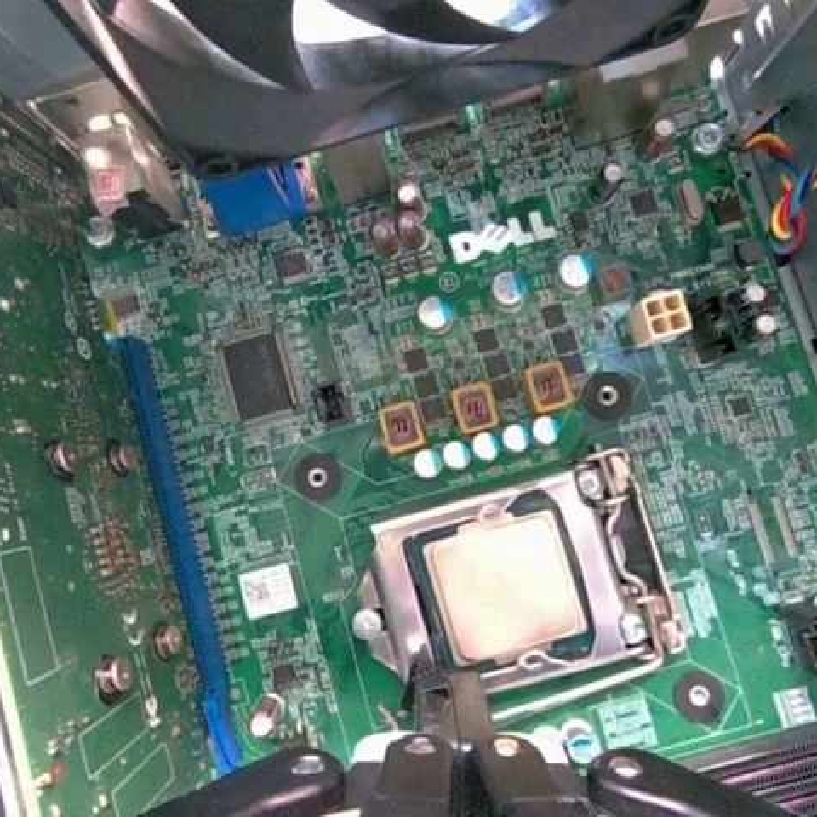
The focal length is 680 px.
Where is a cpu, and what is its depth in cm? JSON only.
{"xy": [509, 584], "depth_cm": 16.1}
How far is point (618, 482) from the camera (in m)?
0.165
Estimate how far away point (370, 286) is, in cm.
17.5
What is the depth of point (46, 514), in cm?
11.9
